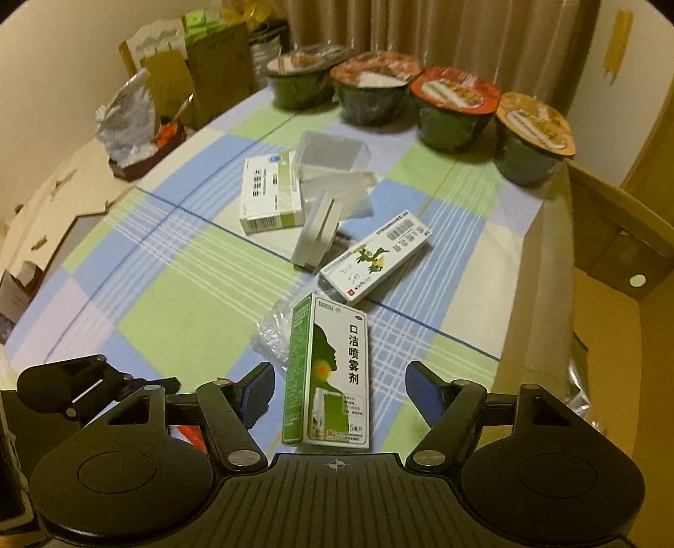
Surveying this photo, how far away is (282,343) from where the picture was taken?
0.267 meters

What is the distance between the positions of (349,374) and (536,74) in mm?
1174

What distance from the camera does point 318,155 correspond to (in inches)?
14.23

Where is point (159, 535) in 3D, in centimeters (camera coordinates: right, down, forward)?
(-2.9, 4.1, 3.6)

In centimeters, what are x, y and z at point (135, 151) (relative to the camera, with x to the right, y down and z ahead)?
(-66.5, -48.2, 85.4)

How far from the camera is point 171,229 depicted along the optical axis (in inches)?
13.89

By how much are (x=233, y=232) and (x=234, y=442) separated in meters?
0.311

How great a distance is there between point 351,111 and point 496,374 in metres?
0.410

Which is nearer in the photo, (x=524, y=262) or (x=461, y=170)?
(x=524, y=262)

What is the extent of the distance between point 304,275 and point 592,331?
323 millimetres

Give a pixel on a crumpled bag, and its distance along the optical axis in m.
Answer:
(127, 114), 0.800 m

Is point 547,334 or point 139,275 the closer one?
point 547,334

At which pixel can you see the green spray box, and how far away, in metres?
[329,375], 0.217 metres

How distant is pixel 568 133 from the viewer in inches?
12.81

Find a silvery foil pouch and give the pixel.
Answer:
(584, 380)

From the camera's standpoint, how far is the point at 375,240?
0.285m

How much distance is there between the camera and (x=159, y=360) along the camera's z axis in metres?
0.267

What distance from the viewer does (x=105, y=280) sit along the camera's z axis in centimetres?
31.9

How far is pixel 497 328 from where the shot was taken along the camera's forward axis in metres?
0.272
